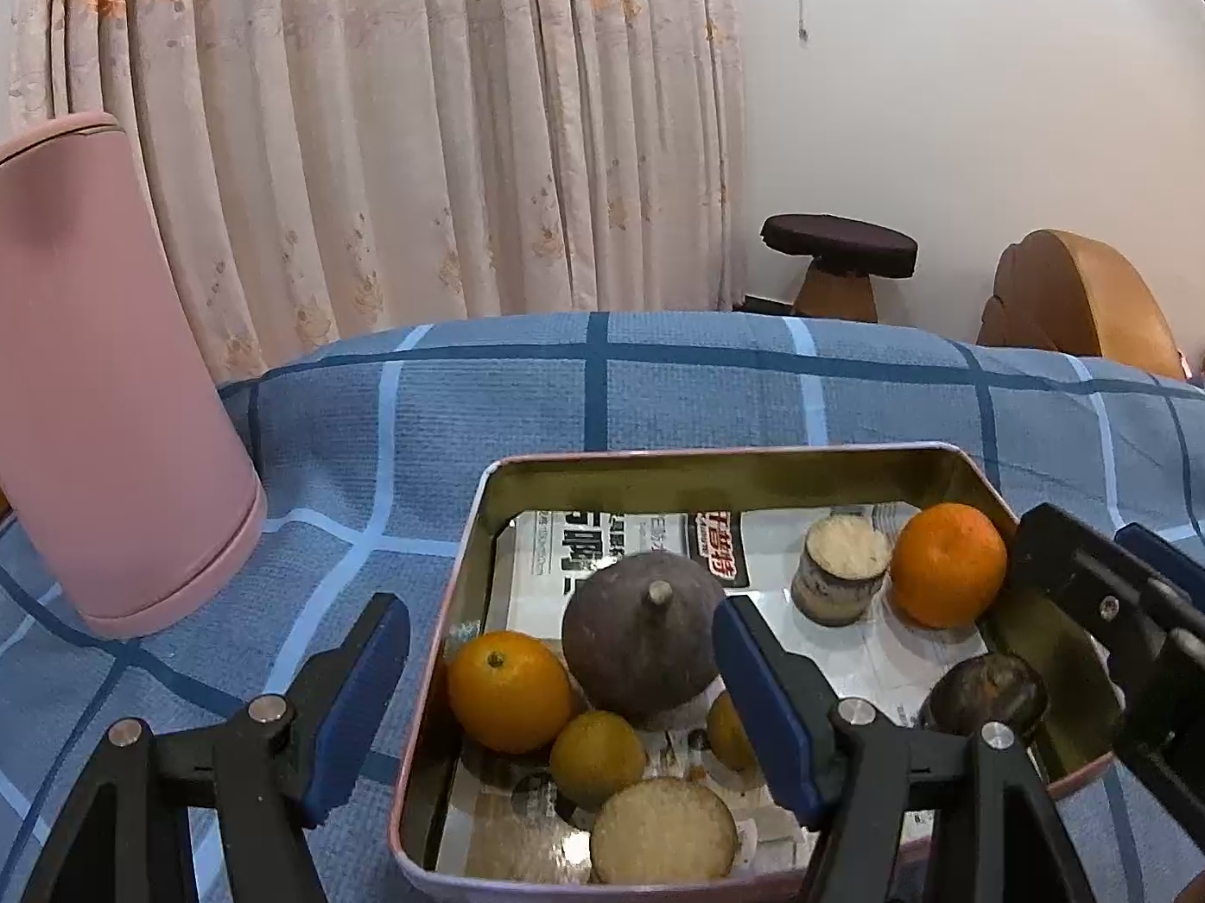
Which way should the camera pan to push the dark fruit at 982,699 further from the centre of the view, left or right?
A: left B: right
A
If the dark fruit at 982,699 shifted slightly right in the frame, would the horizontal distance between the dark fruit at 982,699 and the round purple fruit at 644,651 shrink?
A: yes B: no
B
